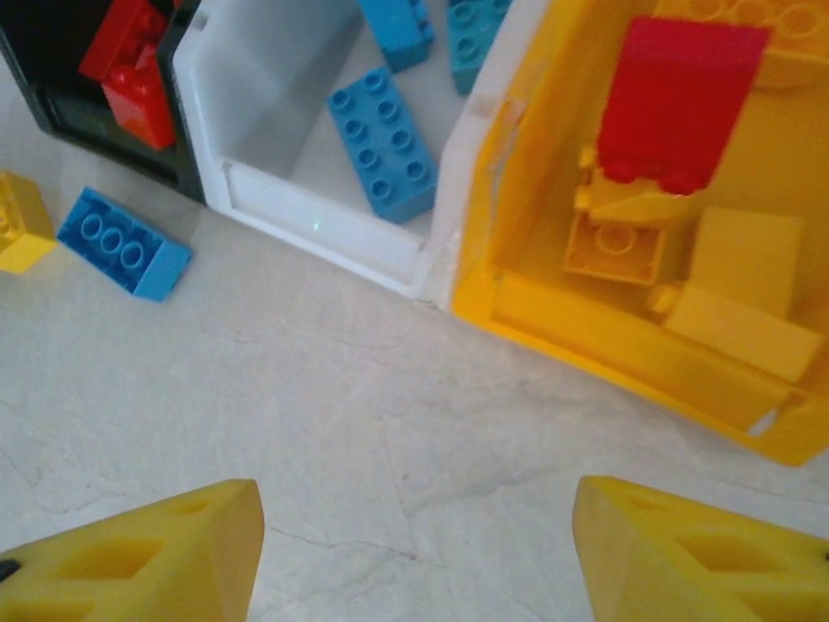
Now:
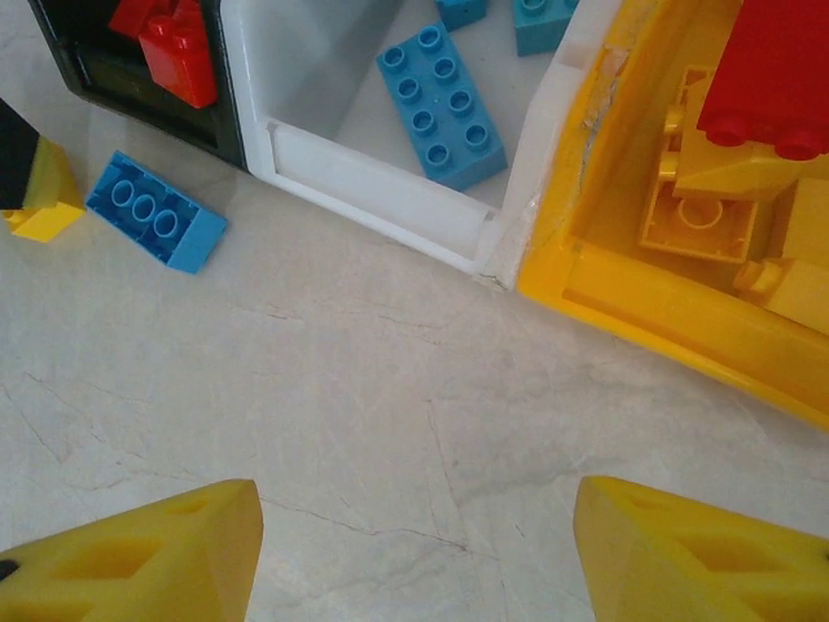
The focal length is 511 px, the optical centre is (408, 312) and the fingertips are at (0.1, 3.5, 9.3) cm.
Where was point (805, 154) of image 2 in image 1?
[686, 190]
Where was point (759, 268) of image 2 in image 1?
[660, 291]
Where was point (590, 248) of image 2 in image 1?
[510, 275]
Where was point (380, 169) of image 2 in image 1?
[323, 204]
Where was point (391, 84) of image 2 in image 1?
[339, 124]
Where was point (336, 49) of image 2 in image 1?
[286, 94]
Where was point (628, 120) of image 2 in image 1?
[544, 157]
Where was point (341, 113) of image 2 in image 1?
[295, 150]
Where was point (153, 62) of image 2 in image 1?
[116, 107]
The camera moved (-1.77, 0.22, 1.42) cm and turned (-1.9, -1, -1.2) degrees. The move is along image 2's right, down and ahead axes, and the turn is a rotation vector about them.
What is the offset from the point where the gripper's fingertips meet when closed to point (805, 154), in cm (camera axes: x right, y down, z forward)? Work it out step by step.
Match in image 1: (686, 190)
Lens distortion: small
Without the rotation = (686, 190) rotated by (1.9, 1, 1.2) degrees = (703, 177)
Disparity in x = 703 - 805 = -102 px
Pixels from centre = 703 - 408 = 295 px
Depth = (focal length * move right - pixels from centre * move ahead) / disparity = (511 * (-1.77) - 295 * 1.42) / (-102) = (-904.47 - 418.9) / (-102) = -1323.37 / (-102) = 13.0 cm
Right of the camera = (x - centre x) * depth / focal length = (805 - 408) * 13.0 / 511 = 10.1 cm
Down from the camera = (y - centre y) * depth / focal length = (154 - 312) * 13.0 / 511 = -4.0 cm
Offset = (right, down, depth) - fingertips = (10.1, -4.0, 13.0) - (0.1, 3.5, 9.3) = (10.0, -7.5, 3.7) cm
Between the fingers? no
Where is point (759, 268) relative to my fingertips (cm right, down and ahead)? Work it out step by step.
Match in image 1: (660, 291)
Lens distortion: small
Without the rotation = (660, 291) rotated by (1.9, 1, 1.2) degrees = (672, 279)
Disparity in x = 672 - 759 = -87 px
Pixels from centre = 672 - 408 = 264 px
Depth = (focal length * move right - pixels from centre * move ahead) / disparity = (511 * (-1.77) - 264 * 1.42) / (-87) = (-904.47 - 374.88) / (-87) = -1279.35 / (-87) = 14.7 cm
Right of the camera = (x - centre x) * depth / focal length = (759 - 408) * 14.7 / 511 = 10.1 cm
Down from the camera = (y - centre y) * depth / focal length = (268 - 312) * 14.7 / 511 = -1.3 cm
Offset = (right, down, depth) - fingertips = (10.1, -1.3, 14.7) - (0.1, 3.5, 9.3) = (10.0, -4.8, 5.4) cm
Between the fingers? no
